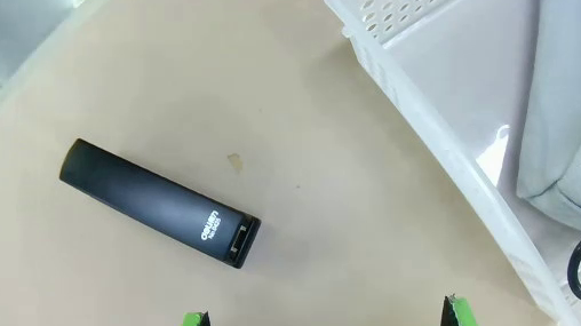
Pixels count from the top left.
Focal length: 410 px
Looking at the basket and the pouch, the camera sits closer to the pouch.
A gripper closing on the black stapler needs an opening of about 2.8 centimeters.
From where the picture was taken, the black stapler is about 21.9 centimeters away.
The pouch located at (579,84) and the basket located at (442,72) sit about 9.0 centimeters from each other.
